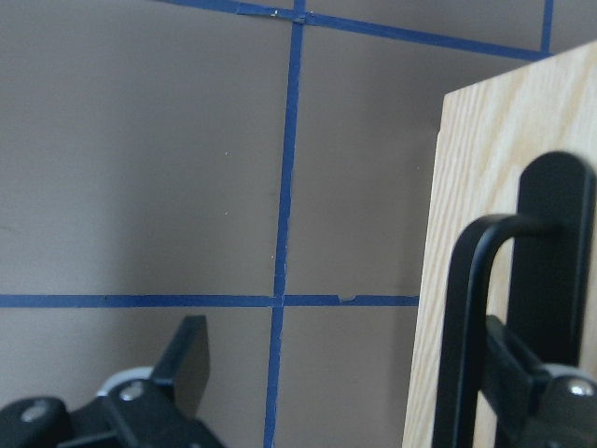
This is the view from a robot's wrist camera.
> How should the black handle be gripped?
Close the fingers around its raised bar, keeping clear of the flat mounting plate behind it.
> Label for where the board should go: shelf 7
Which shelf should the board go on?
The board should go on shelf 7.
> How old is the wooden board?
The photo can't show how old the board is.
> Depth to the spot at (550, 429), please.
around 3.2 in
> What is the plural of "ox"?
The plural of "ox" is "oxen".
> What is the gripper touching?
Its right finger appears to be touching the black handle on the wooden board.
